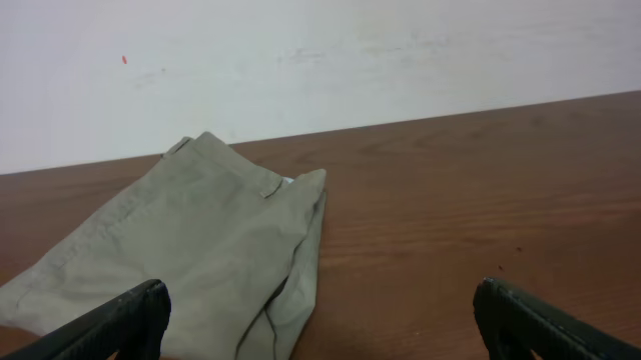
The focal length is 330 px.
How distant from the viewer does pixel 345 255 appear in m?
0.346

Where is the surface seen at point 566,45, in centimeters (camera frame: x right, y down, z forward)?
(47.8, -26.6, 63.3)

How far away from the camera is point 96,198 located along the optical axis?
1.578ft

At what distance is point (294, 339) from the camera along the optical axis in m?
0.255

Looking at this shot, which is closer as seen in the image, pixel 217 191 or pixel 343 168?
pixel 217 191

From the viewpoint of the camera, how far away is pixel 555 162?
0.478 metres

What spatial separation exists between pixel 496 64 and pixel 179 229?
2.067 feet

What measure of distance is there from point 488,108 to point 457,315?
20.78 inches

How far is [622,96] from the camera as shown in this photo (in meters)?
0.690

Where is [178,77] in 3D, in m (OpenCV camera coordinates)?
(-0.242, -0.173, 0.542)

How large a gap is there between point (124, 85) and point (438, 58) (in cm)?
55.1

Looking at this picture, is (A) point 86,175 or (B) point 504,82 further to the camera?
(B) point 504,82

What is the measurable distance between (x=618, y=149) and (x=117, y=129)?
2.700ft

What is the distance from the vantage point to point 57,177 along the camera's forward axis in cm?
54.7

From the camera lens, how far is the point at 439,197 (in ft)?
1.390

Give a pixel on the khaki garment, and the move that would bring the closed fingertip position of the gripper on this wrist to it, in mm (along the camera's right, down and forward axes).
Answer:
(220,250), offset (-93, 30, 202)

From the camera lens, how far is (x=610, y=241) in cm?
33.6

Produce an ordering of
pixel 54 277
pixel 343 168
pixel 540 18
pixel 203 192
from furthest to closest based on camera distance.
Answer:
1. pixel 540 18
2. pixel 343 168
3. pixel 203 192
4. pixel 54 277
